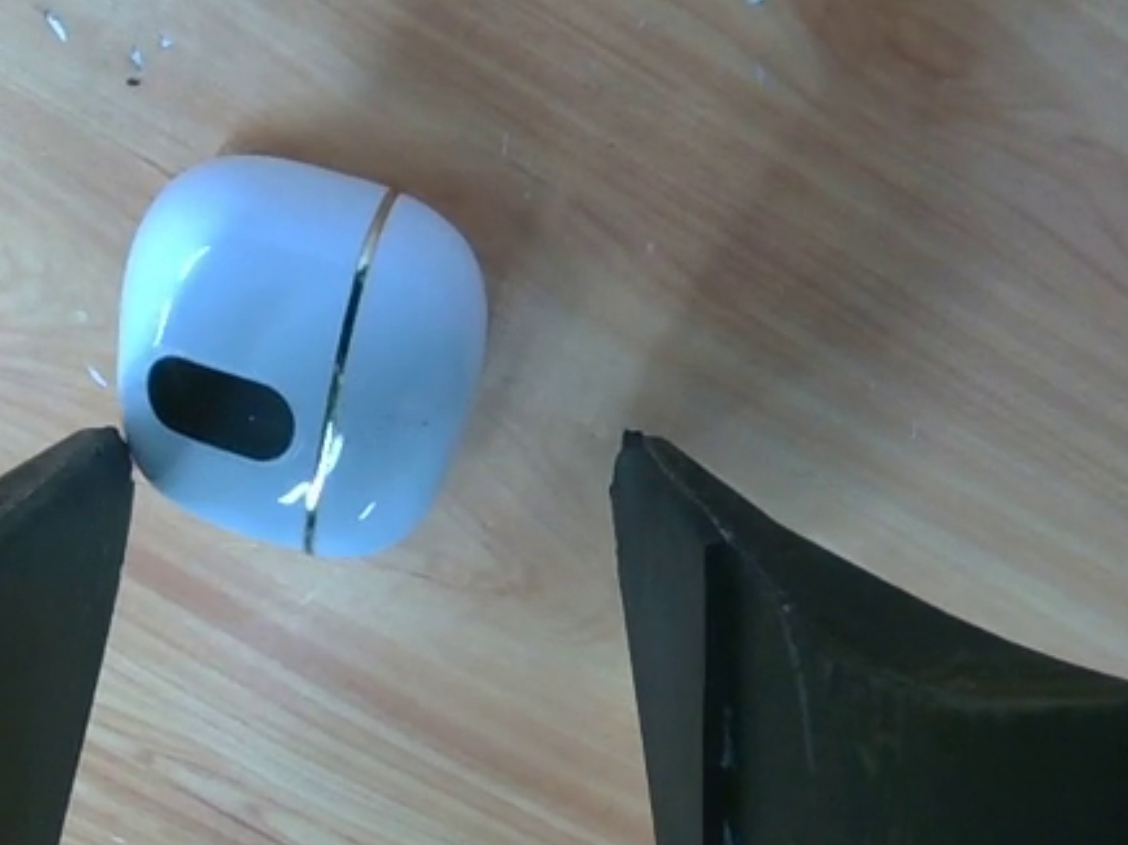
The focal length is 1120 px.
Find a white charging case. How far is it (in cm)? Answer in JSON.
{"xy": [302, 278], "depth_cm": 12.4}
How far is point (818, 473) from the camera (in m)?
0.150
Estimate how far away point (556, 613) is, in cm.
17.5
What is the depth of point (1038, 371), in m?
0.135
